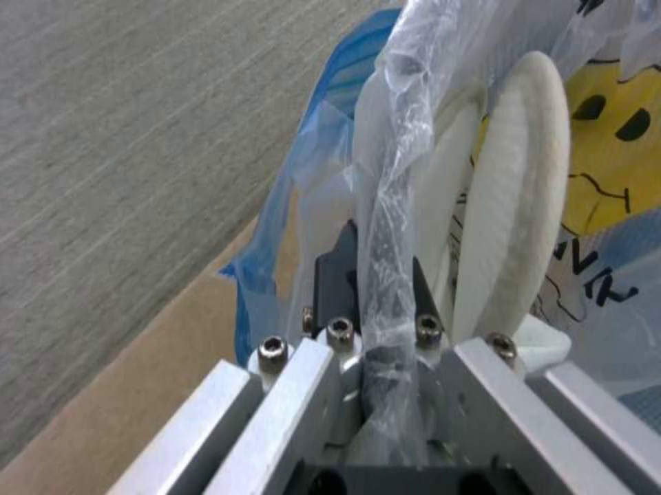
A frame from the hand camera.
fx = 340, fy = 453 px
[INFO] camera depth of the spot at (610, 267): 23.1 cm
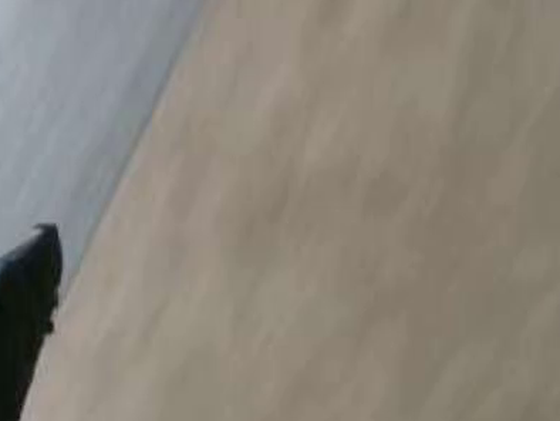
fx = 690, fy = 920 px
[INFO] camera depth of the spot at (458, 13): 61.0 cm
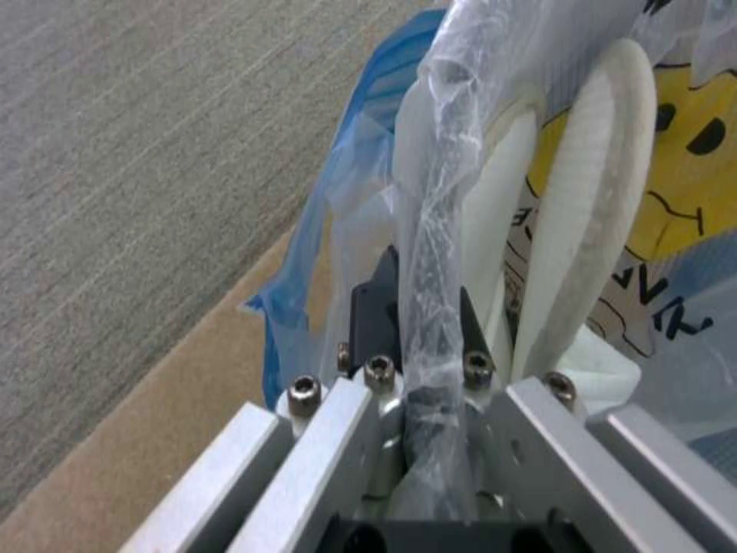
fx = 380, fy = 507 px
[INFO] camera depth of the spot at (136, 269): 54.5 cm
